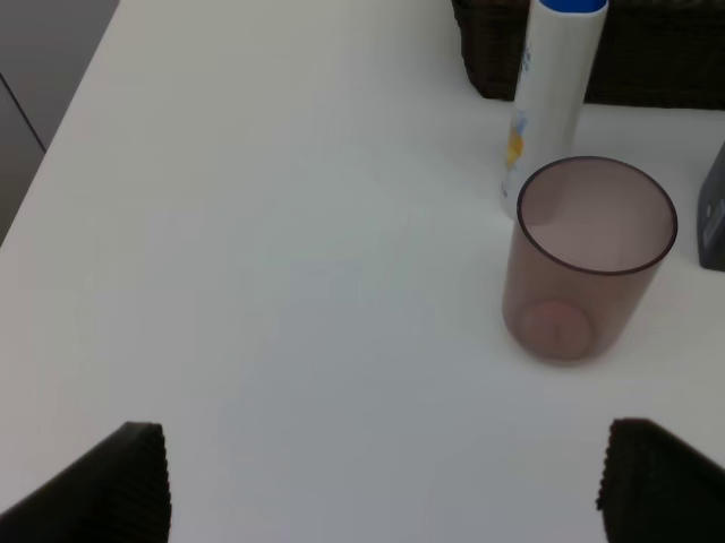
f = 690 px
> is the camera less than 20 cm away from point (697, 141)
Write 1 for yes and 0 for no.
0
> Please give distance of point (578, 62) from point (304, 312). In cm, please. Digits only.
21
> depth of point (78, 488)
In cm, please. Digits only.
9
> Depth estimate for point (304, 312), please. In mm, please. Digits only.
408
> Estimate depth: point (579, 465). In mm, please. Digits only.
346
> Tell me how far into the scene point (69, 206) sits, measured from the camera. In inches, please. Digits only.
18
